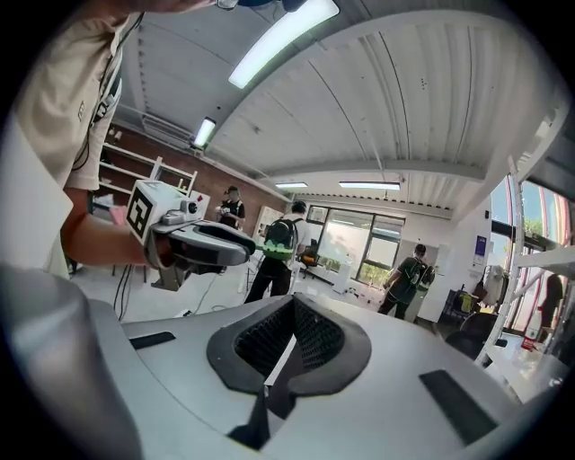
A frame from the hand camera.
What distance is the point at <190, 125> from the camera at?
2.17 meters
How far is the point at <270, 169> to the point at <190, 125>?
2.49 meters
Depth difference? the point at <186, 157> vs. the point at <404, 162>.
1.58 meters
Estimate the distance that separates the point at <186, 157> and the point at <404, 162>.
5.45 meters
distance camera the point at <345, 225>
4.58 meters
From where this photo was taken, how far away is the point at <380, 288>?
3.39 meters
